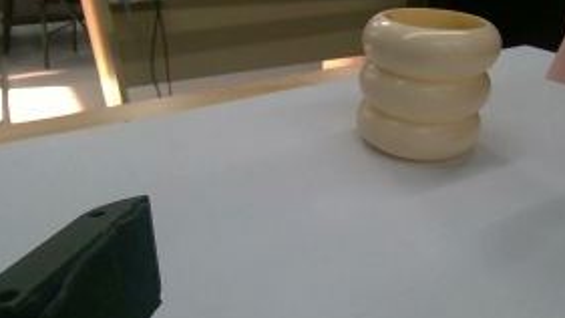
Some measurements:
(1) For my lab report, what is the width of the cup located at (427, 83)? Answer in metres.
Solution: 0.10
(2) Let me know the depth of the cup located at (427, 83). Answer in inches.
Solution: 12
